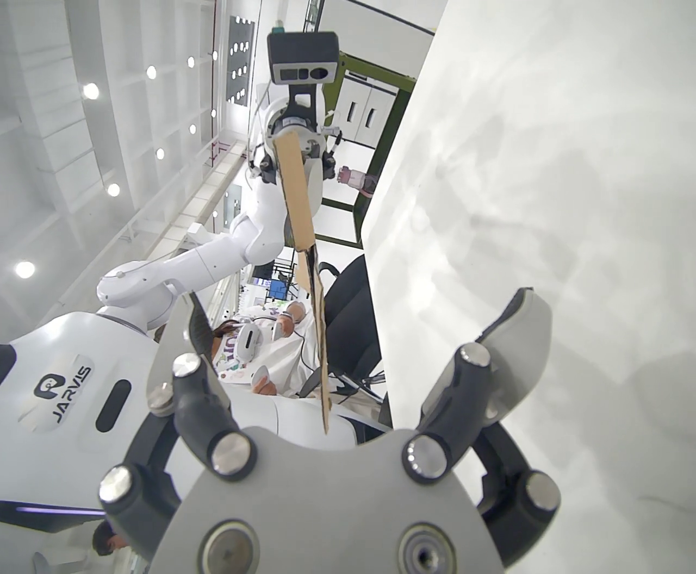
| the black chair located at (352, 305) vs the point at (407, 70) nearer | black chair located at (352, 305) |
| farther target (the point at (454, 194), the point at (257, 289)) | point at (257, 289) |
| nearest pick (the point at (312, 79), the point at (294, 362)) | point at (312, 79) |
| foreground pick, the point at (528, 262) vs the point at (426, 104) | point at (528, 262) |
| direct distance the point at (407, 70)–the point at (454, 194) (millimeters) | 1318 |
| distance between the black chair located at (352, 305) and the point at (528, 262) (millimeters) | 676 |
